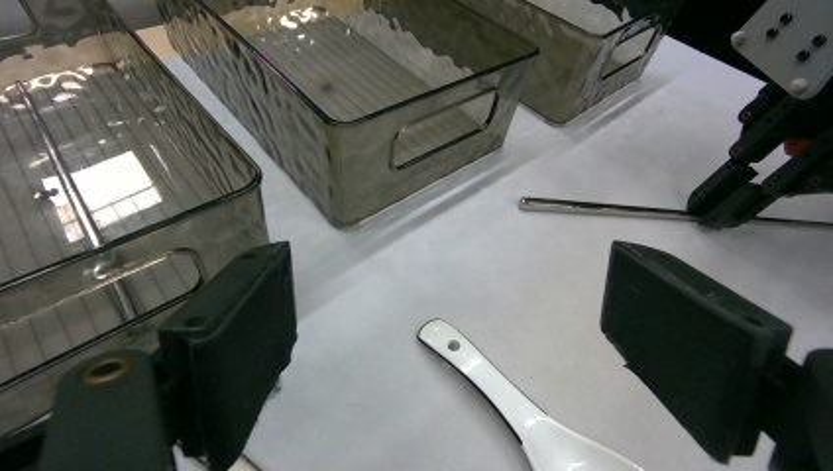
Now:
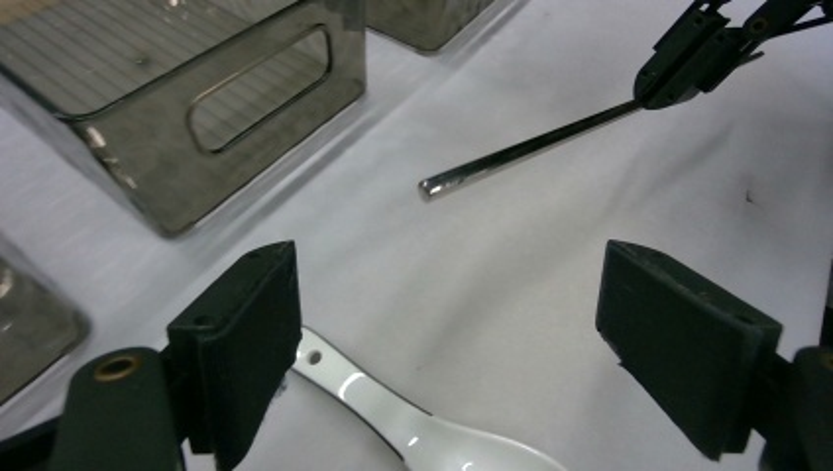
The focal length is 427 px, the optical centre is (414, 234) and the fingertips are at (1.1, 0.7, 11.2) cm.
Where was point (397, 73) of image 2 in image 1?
[528, 136]
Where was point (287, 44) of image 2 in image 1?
[470, 98]
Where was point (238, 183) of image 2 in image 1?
[397, 196]
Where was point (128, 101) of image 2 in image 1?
[369, 118]
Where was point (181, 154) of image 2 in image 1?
[377, 164]
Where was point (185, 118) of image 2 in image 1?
[393, 138]
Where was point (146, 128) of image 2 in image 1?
[367, 140]
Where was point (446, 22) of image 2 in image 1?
[577, 102]
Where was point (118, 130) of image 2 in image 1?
[351, 138]
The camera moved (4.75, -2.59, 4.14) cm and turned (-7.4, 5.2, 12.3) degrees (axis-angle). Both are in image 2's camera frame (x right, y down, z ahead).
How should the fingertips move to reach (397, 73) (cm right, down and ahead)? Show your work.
Match in image 1: (528, 136)
Lens distortion: small
Corrected for the turn = (528, 136) rotated by (7.4, -5.2, -12.3) degrees = (462, 60)
Shift in x = 462 - 397 = 65 px
Pixels from centre = 462 - 414 = 48 px
Depth = (focal length * move right - pixels from centre * move ahead) / shift = (427 * 4.75 - 48 * 4.14) / 65 = (2028.25 - 198.72) / 65 = 1829.53 / 65 = 28.1 cm
Right of the camera = (x - centre x) * depth / focal length = (397 - 414) * 28.1 / 427 = -1.1 cm
Down from the camera = (y - centre y) * depth / focal length = (73 - 234) * 28.1 / 427 = -10.6 cm
Offset = (right, down, depth) - fingertips = (-1.1, -10.6, 28.1) - (1.1, 0.7, 11.2) = (-2.2, -11.3, 16.9) cm
Would closing now pinch that exact spot? no
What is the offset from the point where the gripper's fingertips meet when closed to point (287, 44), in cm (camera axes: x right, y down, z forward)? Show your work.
Match in image 1: (470, 98)
Lens distortion: small
Corrected for the turn = (470, 98) rotated by (7.4, -5.2, -12.3) degrees = (395, 30)
Shift in x = 395 - 287 = 108 px
Pixels from centre = 395 - 414 = -19 px
Depth = (focal length * move right - pixels from centre * move ahead) / shift = (427 * 4.75 - (-19) * 4.14) / 108 = (2028.25 - (-78.66)) / 108 = 2106.91 / 108 = 19.5 cm
Right of the camera = (x - centre x) * depth / focal length = (287 - 414) * 19.5 / 427 = -5.8 cm
Down from the camera = (y - centre y) * depth / focal length = (44 - 234) * 19.5 / 427 = -8.7 cm
Offset = (right, down, depth) - fingertips = (-5.8, -8.7, 19.5) - (1.1, 0.7, 11.2) = (-6.9, -9.4, 8.3) cm
Would closing now pinch that exact spot? no
